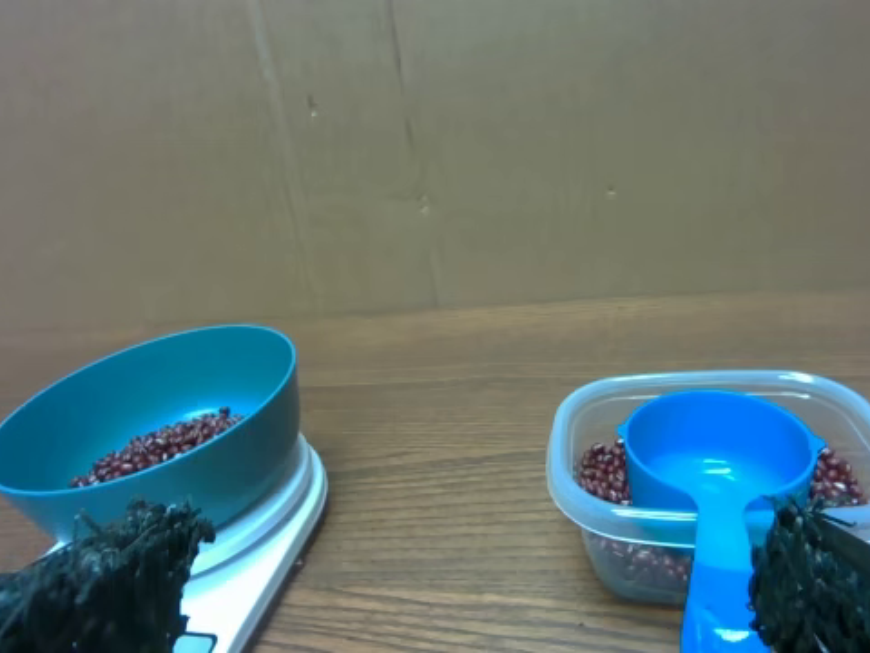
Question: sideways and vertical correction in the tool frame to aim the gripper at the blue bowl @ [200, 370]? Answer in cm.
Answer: left: 20.1, down: 13.1

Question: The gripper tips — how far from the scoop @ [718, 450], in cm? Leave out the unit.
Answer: 25.6

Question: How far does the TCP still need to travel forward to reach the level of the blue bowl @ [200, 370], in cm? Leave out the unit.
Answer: 29.0

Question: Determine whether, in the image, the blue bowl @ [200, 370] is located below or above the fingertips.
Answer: above

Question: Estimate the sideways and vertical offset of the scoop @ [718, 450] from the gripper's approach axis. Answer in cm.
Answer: right: 12.6, down: 12.1

